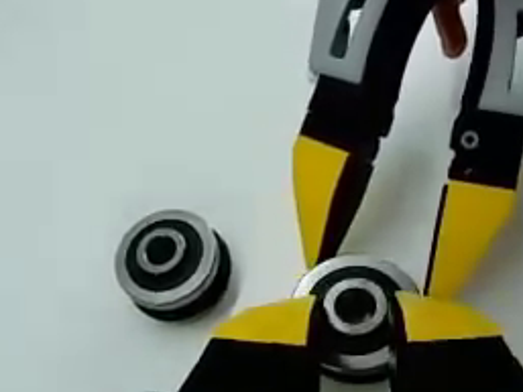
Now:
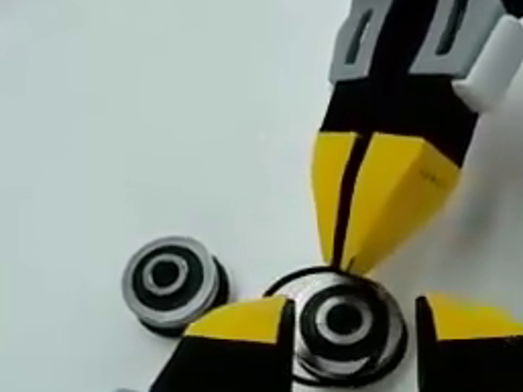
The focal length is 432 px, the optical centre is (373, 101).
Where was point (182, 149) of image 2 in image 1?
[177, 128]
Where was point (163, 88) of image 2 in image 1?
[158, 67]
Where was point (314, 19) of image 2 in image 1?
out of view
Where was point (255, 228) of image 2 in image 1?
[253, 206]
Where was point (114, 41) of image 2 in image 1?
[108, 23]
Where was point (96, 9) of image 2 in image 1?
out of view
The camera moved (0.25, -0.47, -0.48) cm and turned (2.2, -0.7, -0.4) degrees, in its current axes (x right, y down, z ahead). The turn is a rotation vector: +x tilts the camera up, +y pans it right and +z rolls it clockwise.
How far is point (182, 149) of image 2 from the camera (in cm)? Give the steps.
In image 1: (177, 128)
Lens distortion: too large to triangulate
Estimated depth ≈ 23.0 cm
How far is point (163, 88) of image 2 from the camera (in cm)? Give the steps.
In image 1: (158, 67)
Lens distortion: too large to triangulate
Estimated depth ≈ 27.8 cm
